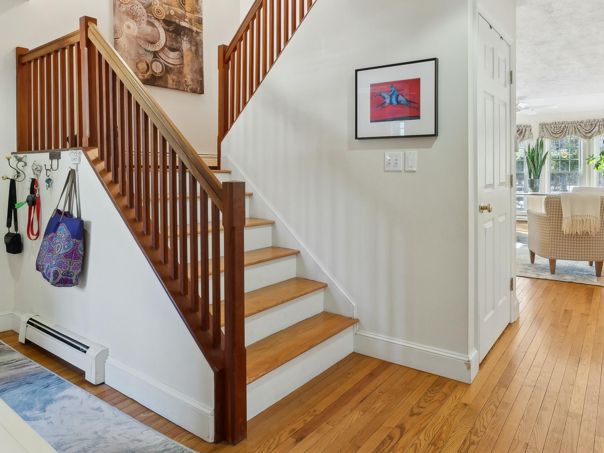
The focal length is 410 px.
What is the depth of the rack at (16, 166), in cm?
288.6
